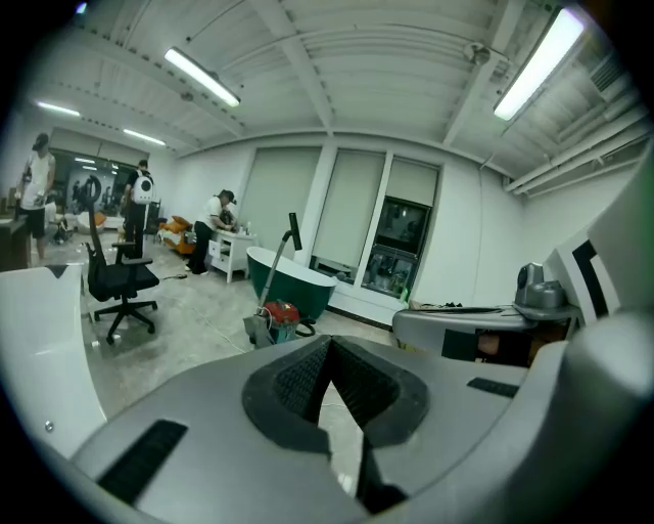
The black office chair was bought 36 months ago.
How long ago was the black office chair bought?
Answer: It was bought 36 months ago.
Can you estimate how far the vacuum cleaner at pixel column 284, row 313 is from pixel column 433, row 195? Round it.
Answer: 8ft
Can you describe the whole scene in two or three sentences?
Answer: A wide fisheye view shows a bright room with white walls, a pale ceiling with long lights, and a grey floor. A black office chair, a dark green tub with a white interior, and a red and grey machine with a long handle stand on the floor. A few people are standing on the left side, and grey gripper parts fill the foreground.
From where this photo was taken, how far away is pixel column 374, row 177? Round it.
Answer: 7ft
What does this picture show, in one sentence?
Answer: It shows a large white room with furniture, a green tub and several people, seen through a fisheye lens from behind a grey gripper.
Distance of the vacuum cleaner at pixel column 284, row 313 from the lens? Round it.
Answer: 4ft
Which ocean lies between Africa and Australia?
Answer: The Indian Ocean
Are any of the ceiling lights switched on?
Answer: Yes, the long ceiling lights are on.
